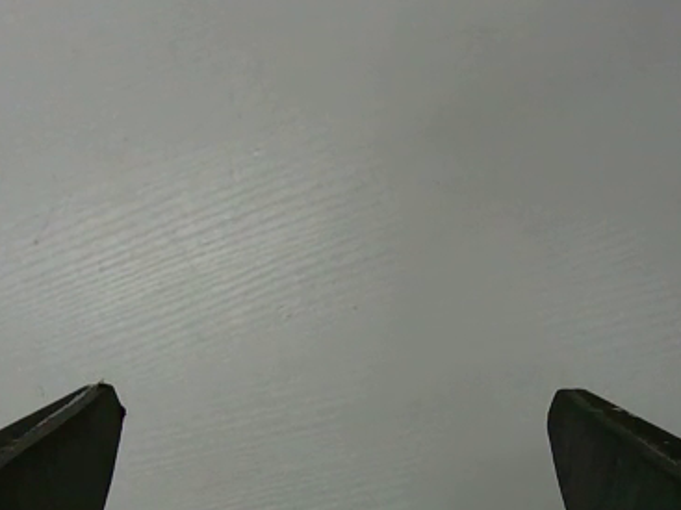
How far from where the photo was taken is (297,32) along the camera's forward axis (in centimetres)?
31.6

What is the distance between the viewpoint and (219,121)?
0.319m

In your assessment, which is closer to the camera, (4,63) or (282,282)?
(282,282)

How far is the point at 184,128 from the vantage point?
32.2 cm

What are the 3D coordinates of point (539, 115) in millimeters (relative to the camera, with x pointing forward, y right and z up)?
(288, 77, 54)

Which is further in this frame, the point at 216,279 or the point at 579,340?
the point at 216,279

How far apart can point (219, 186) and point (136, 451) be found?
0.119 metres

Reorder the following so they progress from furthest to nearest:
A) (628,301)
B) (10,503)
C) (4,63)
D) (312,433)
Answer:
(4,63) → (312,433) → (628,301) → (10,503)

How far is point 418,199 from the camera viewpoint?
0.294 metres

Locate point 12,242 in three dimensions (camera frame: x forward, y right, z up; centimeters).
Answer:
(33.5, -15.1, 0.6)

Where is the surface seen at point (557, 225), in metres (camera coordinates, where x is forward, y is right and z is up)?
(0.280, 0.083, 0.011)

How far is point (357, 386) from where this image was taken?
0.290 m

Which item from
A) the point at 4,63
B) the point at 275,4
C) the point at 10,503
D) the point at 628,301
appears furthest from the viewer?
the point at 4,63

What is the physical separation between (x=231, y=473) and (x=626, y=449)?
21.6cm

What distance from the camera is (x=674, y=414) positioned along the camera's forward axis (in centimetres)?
26.2

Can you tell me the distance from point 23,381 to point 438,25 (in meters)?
0.237

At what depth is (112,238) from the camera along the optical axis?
1.061 feet

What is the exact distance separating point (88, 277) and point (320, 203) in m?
0.110

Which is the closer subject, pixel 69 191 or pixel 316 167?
pixel 316 167

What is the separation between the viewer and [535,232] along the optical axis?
0.925 feet

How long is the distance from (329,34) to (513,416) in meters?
0.173

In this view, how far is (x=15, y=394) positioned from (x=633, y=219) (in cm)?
27.2

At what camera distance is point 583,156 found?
282 mm
